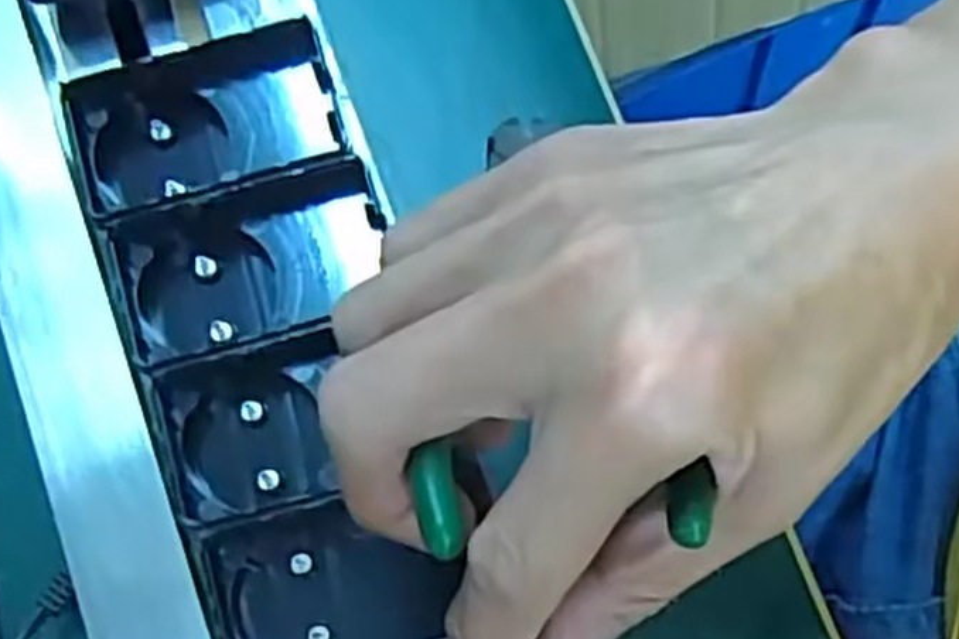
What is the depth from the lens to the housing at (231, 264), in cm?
28.8
